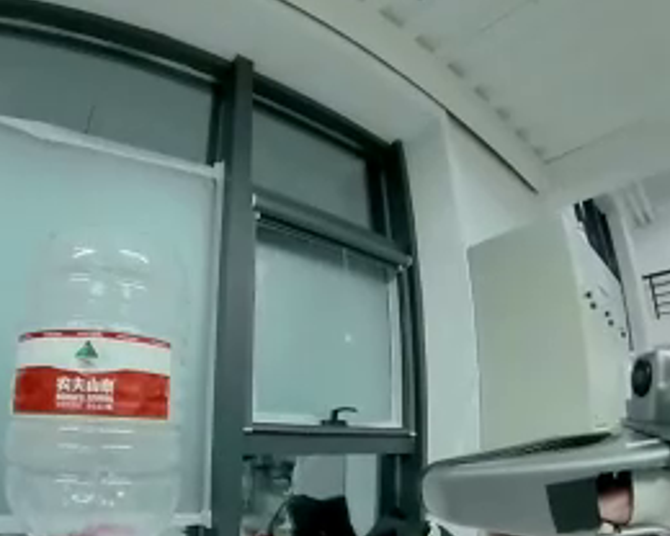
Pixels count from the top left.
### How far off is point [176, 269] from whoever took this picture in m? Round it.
0.5

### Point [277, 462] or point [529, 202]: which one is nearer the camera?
point [277, 462]

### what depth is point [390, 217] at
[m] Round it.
2.1

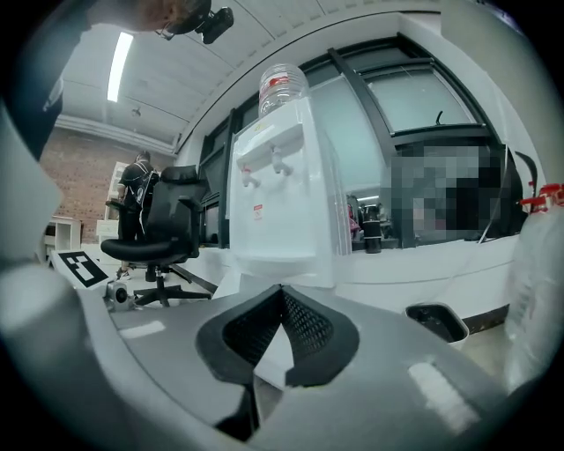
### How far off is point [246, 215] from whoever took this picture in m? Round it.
0.4

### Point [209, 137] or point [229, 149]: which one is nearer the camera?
point [229, 149]

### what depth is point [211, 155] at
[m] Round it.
1.9

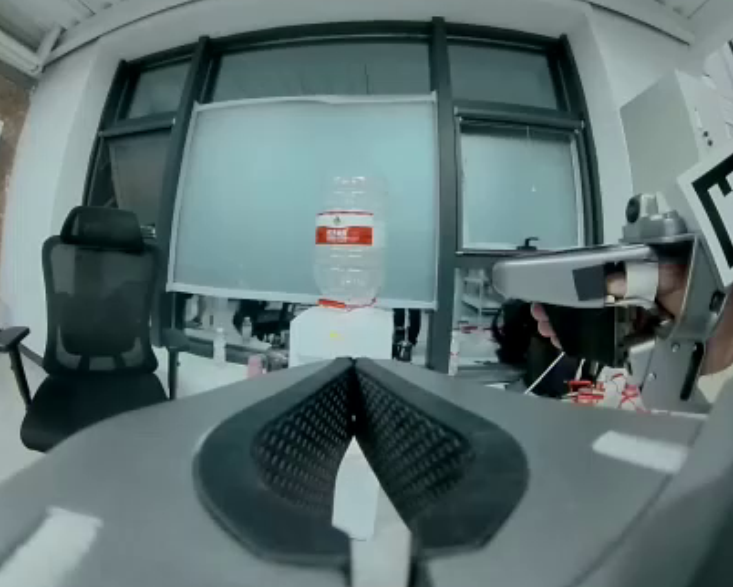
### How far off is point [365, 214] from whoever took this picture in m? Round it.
0.8

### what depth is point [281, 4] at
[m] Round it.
1.1

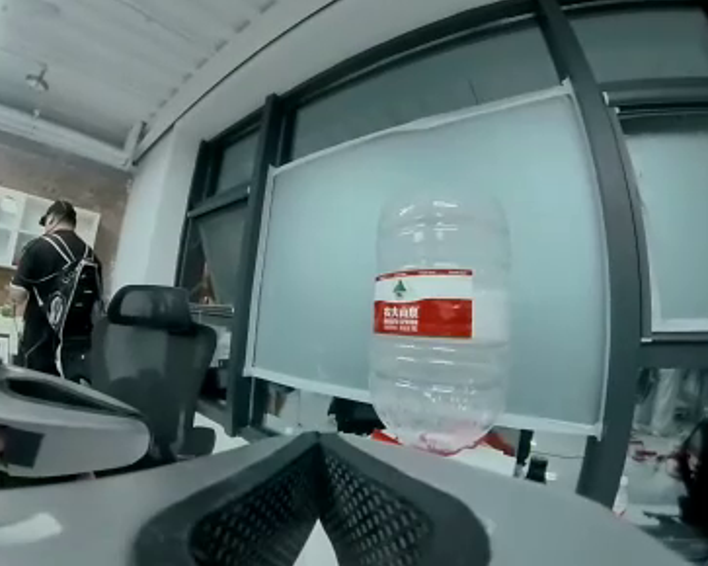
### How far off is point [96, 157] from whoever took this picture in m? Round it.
2.1

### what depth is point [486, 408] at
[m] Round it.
0.4

